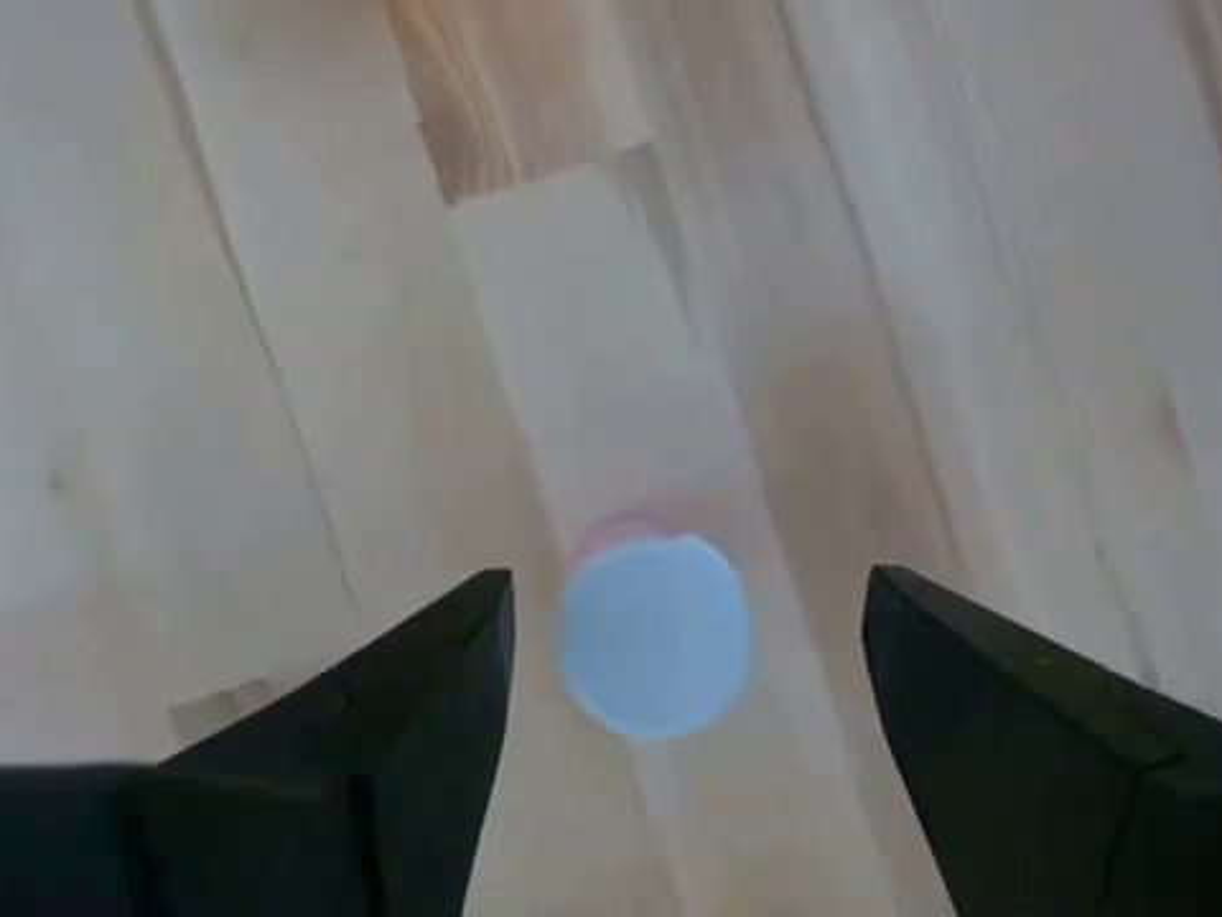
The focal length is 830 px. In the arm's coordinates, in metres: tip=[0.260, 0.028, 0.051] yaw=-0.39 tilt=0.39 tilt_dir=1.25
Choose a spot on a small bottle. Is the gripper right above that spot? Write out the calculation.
Small bottle: pixel (653, 650)
Going straight down, the gripper lands at: (696, 607)
Gap right in the image ≈ -0.005 m
Gap up in the image ≈ -0.005 m
Image right, in the arm's axes = (cos(yaw), sin(yaw)) = (cos(-0.39), sin(-0.39)) = (0.925, -0.380)
Image up, in the arm's axes = (-sin(yaw), cos(yaw)) = (0.380, 0.925)
Move = gap right * image right + gap up * image up = -0.005 * (0.925, -0.380) + (-0.005) * (0.380, 0.925) = (-0.007, -0.003) m
New position = tip + move = (0.260, 0.028) + (-0.007, -0.003) = (0.253, 0.025) m
Length of the move = sqrt((-0.007)^2 + (-0.003)^2) = 0.008 m
Lined up (within 0.02 m)? 0.008 < 0.02, so yes
